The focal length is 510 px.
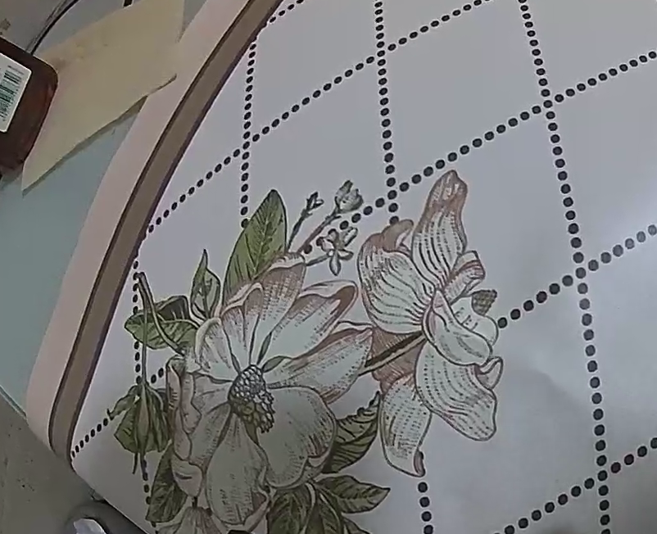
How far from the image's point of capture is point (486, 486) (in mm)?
137

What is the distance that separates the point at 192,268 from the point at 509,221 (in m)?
0.120

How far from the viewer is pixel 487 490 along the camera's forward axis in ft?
0.449

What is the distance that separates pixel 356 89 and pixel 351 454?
0.134 meters

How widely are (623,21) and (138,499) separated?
0.272m

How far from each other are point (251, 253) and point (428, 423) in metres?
0.089

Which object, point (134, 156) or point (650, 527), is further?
point (134, 156)

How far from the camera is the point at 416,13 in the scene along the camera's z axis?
0.188 m

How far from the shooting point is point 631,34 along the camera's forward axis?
6.06 inches

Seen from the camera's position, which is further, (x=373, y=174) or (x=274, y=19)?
(x=274, y=19)

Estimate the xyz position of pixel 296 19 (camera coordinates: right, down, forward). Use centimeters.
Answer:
(-2.1, -11.3, 21.1)

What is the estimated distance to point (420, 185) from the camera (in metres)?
0.169

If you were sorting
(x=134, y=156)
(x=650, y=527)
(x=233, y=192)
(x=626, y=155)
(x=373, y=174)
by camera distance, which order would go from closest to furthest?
(x=650, y=527), (x=626, y=155), (x=373, y=174), (x=233, y=192), (x=134, y=156)

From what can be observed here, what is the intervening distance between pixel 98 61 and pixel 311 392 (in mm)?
243

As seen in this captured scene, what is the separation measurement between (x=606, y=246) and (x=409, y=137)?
0.254ft

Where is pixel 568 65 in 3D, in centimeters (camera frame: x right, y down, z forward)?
(8.0, -7.8, 16.0)

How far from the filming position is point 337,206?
178 mm

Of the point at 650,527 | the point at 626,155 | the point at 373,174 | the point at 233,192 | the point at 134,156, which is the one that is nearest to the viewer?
the point at 650,527

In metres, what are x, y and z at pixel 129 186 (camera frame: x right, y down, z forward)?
(-0.095, -0.042, 0.224)

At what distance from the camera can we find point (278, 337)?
175 mm

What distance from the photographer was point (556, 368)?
0.138 m

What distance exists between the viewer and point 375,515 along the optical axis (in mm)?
148
